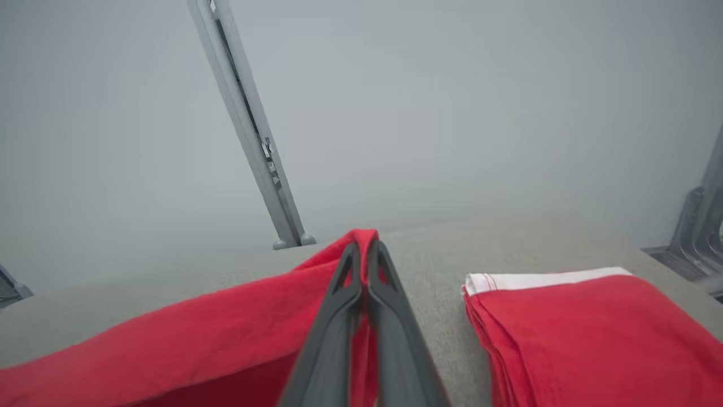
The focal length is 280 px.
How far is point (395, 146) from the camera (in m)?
0.619
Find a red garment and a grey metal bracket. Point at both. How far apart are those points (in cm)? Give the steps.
Red garment: at (593, 343), depth ≈ 16.3 cm
Grey metal bracket: at (212, 16), depth ≈ 52.5 cm
Gap in the image plane ≈ 63.8 cm
Depth gap = 52.5 - 16.3 = 36.2 cm
Distance = sqrt(gap in the image plane^2 + depth gap^2) = sqrt(63.8^2 + 36.2^2) = 73.4 cm
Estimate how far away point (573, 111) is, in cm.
55.4
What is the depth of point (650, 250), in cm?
68.3
